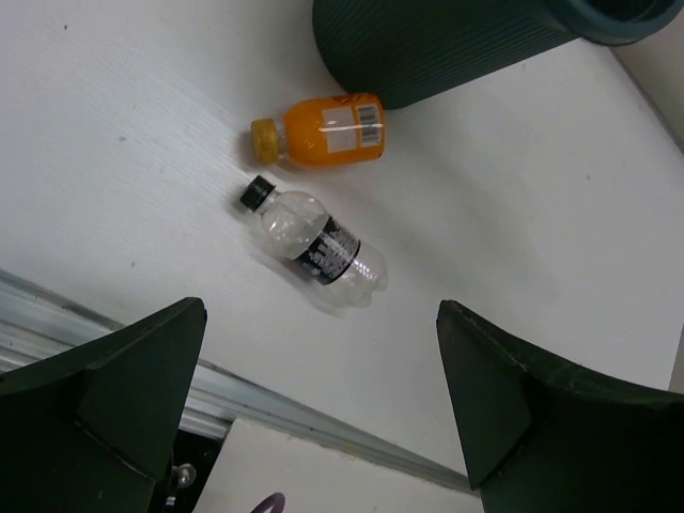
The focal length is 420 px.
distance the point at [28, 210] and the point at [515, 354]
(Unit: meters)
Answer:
0.354
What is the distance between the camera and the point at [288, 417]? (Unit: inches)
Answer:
16.2
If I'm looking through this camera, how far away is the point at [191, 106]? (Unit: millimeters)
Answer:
368
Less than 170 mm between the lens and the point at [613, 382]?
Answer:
yes
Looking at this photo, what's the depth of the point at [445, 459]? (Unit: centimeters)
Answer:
50.7
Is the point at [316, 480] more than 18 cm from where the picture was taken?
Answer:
yes
